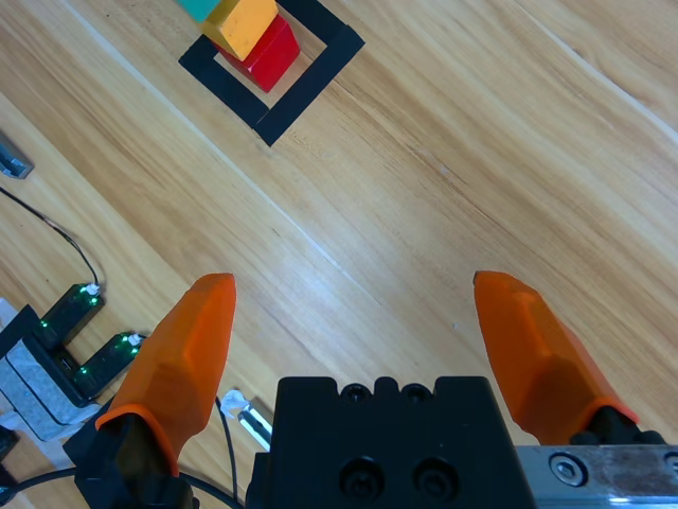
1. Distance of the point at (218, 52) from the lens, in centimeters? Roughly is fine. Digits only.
31
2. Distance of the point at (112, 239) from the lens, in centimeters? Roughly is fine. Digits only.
33
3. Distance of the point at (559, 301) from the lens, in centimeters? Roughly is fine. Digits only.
28
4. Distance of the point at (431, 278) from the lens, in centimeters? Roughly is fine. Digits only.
29
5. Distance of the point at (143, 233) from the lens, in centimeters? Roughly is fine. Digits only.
32
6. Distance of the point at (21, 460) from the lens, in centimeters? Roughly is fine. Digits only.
34
